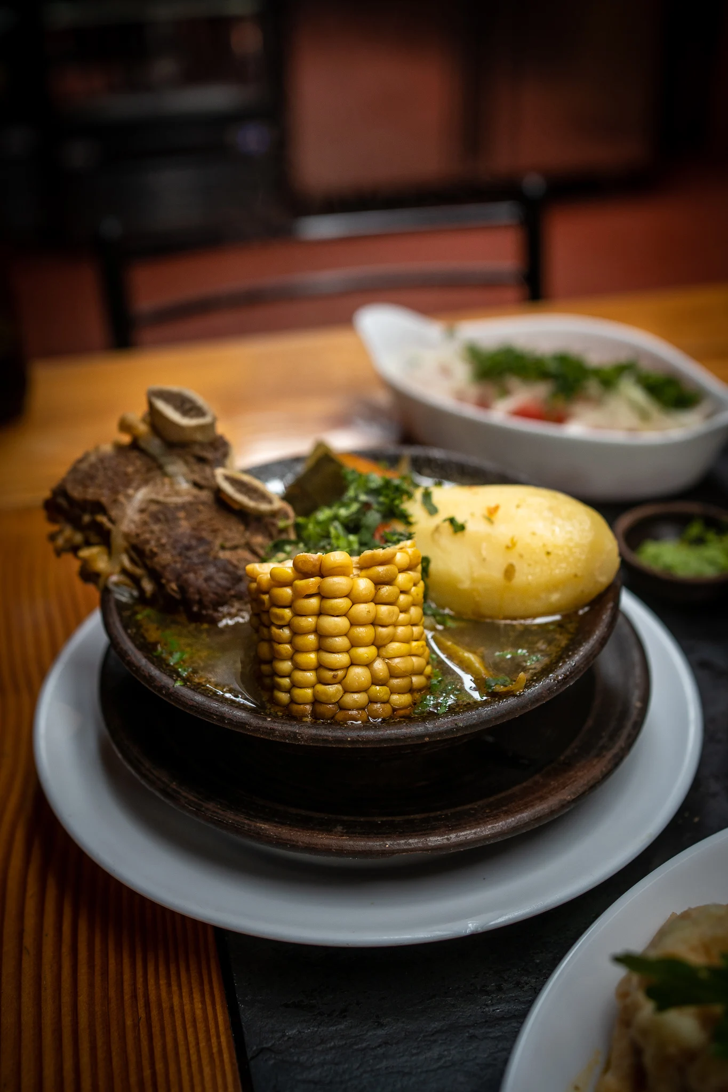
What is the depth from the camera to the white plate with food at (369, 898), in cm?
35.4
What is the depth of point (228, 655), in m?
0.346
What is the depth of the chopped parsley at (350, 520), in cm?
41.2
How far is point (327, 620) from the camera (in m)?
0.350
